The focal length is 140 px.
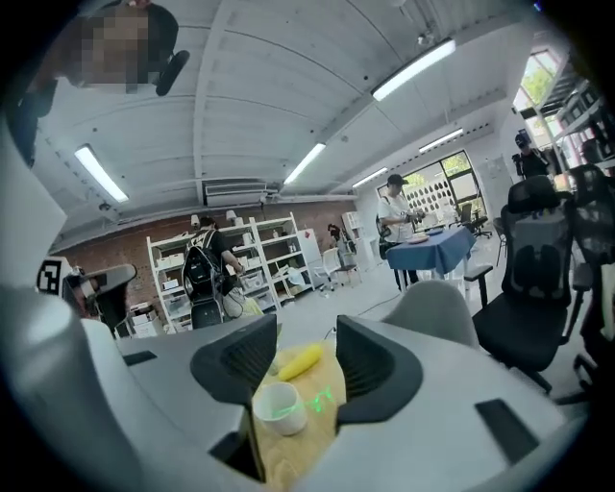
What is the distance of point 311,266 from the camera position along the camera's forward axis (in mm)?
3715

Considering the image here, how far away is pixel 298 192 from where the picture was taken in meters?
4.613

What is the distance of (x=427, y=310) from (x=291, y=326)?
6.826ft

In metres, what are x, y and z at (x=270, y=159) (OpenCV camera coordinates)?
(-0.705, -1.710, 2.610)

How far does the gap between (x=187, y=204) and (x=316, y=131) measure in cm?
333.9

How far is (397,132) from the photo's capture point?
244.7cm

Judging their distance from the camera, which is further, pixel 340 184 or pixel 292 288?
pixel 340 184

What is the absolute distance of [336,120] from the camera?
1.943 m

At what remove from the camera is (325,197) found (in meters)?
5.042

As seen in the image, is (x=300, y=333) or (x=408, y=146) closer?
(x=300, y=333)

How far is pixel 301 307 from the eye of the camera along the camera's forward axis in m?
2.745

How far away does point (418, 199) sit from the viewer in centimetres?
474.1

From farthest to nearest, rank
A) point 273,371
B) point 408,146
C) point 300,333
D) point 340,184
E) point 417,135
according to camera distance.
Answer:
point 340,184, point 408,146, point 417,135, point 300,333, point 273,371

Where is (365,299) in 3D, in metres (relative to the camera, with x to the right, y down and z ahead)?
(1.066, 0.979, 2.381)

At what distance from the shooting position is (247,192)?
3087mm

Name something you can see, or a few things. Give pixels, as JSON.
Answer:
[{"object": "star stick", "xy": [318, 407]}, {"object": "cup", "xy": [280, 406]}]

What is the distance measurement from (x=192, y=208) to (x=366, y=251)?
5.680 metres

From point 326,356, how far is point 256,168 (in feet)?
10.681
